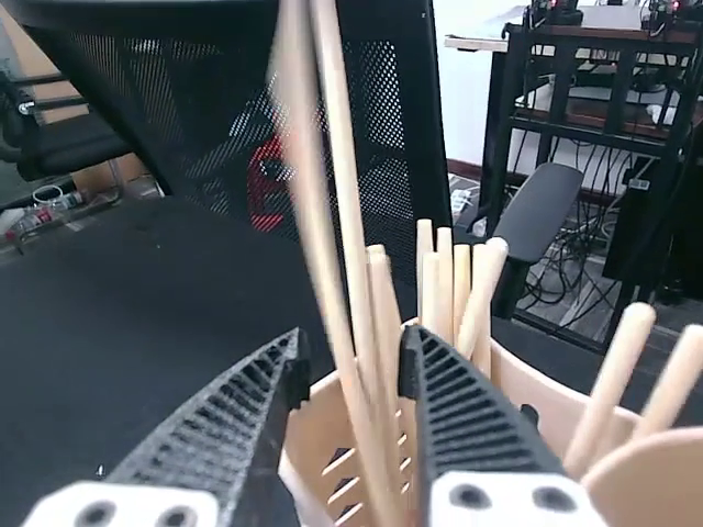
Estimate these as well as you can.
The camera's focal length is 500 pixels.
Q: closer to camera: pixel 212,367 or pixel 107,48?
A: pixel 212,367
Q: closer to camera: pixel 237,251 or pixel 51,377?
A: pixel 51,377
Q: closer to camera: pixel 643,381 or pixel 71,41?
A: pixel 643,381
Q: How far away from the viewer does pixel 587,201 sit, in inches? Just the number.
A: 64.9
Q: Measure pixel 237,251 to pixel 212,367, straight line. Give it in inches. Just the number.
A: 5.9
